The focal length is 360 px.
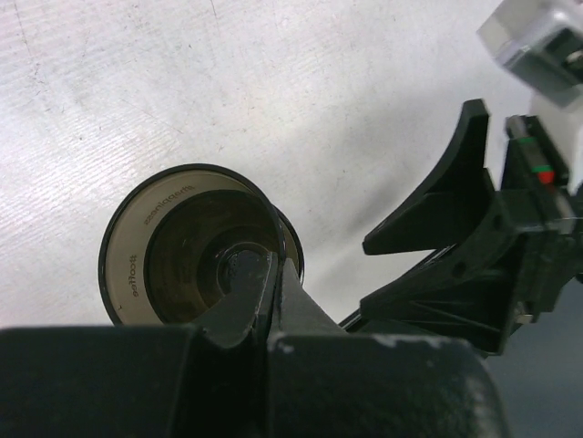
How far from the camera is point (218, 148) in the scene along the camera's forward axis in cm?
28.6

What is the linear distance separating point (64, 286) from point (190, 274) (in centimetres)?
12.4

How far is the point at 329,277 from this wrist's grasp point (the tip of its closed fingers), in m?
0.19

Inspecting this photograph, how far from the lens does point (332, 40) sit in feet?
1.03

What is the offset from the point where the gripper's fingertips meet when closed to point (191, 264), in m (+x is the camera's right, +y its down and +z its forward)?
(-0.049, 0.005, 0.048)

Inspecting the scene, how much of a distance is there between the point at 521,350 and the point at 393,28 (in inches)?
15.62

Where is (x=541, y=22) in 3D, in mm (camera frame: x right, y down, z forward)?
(85, -67, 119)

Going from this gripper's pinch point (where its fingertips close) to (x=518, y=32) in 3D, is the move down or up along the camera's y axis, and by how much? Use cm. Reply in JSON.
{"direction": "up", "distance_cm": 8.4}

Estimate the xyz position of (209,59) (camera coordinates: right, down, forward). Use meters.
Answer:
(-0.063, -0.128, 0.279)

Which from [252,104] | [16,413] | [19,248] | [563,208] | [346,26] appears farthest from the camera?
[346,26]

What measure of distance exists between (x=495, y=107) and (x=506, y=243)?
1.018 ft

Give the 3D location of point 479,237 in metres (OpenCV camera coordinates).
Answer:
(0.086, 0.007, 0.161)

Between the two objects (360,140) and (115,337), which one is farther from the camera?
(360,140)

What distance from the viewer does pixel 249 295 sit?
0.10 m

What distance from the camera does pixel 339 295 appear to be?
33.6cm

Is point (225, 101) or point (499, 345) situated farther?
point (225, 101)

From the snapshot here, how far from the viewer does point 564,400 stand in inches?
17.88

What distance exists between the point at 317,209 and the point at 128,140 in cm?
16.2

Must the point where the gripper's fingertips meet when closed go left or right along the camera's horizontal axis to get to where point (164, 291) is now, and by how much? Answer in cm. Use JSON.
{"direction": "left", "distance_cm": 5.9}

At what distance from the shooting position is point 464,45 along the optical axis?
36.6cm

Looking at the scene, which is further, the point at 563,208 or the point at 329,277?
the point at 329,277

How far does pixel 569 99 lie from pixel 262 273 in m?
0.13

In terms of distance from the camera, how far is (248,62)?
11.40 inches

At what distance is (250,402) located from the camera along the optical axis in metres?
0.06

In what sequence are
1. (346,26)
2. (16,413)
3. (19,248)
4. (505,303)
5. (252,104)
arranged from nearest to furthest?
1. (16,413)
2. (505,303)
3. (19,248)
4. (252,104)
5. (346,26)

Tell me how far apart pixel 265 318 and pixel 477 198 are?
192mm

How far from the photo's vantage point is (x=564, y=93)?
0.429 feet
